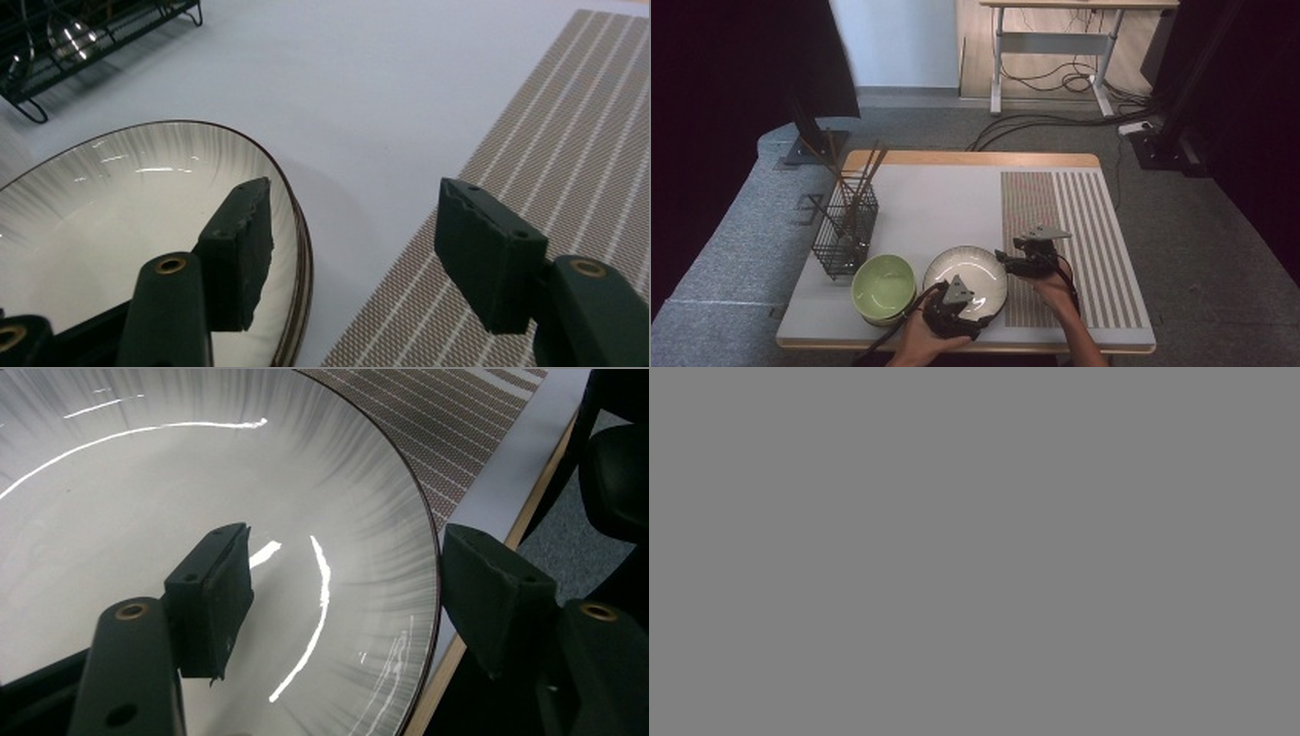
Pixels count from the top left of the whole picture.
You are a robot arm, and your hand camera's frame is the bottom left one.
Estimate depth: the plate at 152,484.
17.2 centimeters

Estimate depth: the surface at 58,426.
17.4 centimeters

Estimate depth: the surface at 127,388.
18.0 centimeters

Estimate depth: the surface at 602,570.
101.0 centimeters

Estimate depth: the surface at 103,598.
14.1 centimeters

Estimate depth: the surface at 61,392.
17.5 centimeters

